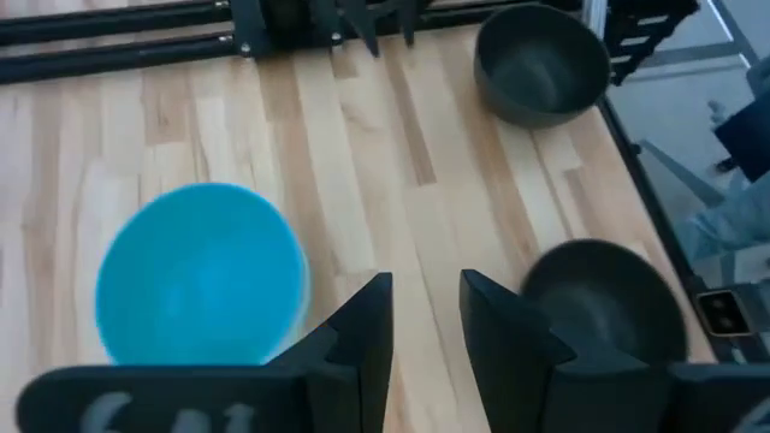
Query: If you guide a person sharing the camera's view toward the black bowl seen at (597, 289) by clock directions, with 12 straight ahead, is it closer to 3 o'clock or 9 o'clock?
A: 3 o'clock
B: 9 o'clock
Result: A: 3 o'clock
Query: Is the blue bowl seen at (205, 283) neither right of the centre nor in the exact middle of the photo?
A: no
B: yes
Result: B: yes
